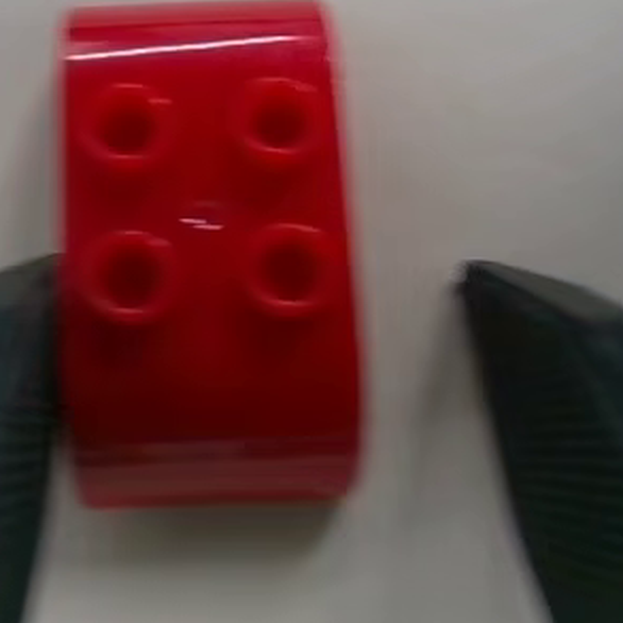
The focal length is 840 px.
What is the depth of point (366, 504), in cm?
9.8
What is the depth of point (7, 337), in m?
0.077
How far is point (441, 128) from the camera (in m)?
0.105
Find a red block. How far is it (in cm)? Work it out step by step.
Pixel: (207, 322)
Edges: (195, 5), (216, 500)
Size in pixels = √((216 - 195)² + (500 - 5)²) = 495 px
True size ≈ 5.4 cm
Depth = focal length × true size / size in pixels = 840 × 5.4 / 495 = 9.2 cm
